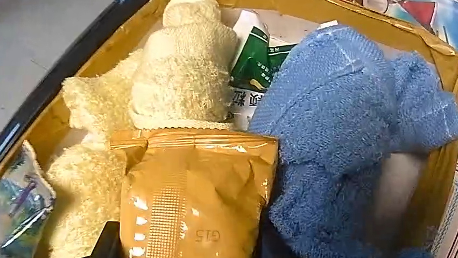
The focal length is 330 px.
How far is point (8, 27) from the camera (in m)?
1.965
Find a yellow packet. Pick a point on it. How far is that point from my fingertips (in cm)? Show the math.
Where the fingertips would meet: pixel (188, 235), depth ≈ 12.9 cm
Yellow packet: pixel (196, 190), depth ≈ 10.6 cm
Ahead = object depth - fingertip depth = 10.6 - 12.9 = -2.3 cm
Right of the fingertips ≈ 0.3 cm
Down from the fingertips ≈ -2.2 cm
Distance = √(ahead² + right² + down²) = √((-2.3)² + 0.3² + (-2.2)²) = 3.2 cm
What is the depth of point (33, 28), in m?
1.807
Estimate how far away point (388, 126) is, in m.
0.108
